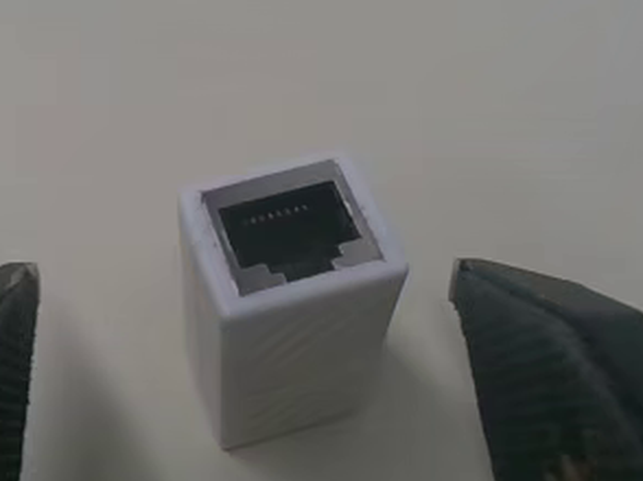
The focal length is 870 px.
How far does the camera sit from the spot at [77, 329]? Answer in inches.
4
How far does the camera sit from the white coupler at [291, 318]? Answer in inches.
3
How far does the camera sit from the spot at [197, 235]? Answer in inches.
3
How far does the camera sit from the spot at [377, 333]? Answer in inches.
4
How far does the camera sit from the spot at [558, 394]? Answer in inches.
3
